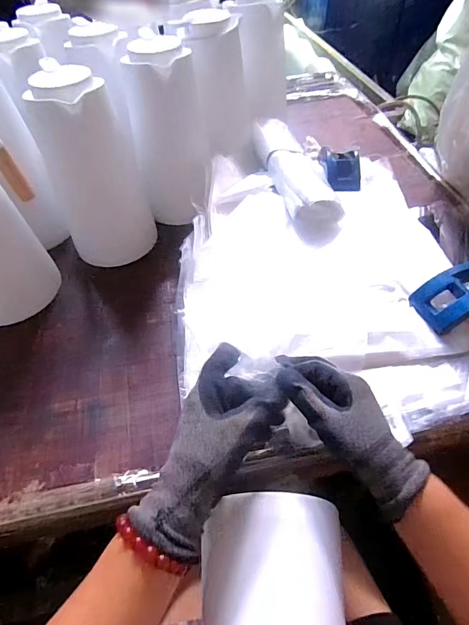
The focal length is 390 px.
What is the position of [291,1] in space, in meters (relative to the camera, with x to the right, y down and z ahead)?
(0.270, -1.478, 1.839)

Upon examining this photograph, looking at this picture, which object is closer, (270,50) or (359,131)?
(270,50)

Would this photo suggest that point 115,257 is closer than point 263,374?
No

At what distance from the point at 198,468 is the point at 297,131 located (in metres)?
0.808

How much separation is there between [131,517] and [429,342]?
1.244 feet

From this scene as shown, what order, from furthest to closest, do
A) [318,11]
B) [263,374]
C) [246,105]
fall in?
[318,11] > [246,105] > [263,374]

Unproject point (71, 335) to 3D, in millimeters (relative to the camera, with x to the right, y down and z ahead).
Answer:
(-217, 31, 516)

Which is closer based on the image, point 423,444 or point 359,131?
point 423,444

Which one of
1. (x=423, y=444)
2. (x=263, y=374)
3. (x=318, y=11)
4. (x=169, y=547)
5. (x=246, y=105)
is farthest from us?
(x=318, y=11)

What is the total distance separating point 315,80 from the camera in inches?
40.65

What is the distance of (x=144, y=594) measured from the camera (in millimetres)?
261

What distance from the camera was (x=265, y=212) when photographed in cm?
58.7

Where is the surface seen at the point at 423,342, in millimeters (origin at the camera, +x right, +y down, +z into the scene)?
(228, 36, 467)

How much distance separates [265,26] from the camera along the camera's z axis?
0.675 m

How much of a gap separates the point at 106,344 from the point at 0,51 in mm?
449

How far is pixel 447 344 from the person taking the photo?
1.544 ft

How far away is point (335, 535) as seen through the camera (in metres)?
0.352

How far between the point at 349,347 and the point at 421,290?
147 millimetres

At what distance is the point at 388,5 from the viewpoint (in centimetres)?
188.4

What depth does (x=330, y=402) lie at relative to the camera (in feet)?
1.116

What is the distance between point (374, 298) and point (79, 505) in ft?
1.375

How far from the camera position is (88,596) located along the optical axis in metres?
0.258

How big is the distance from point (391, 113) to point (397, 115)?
0.044 meters
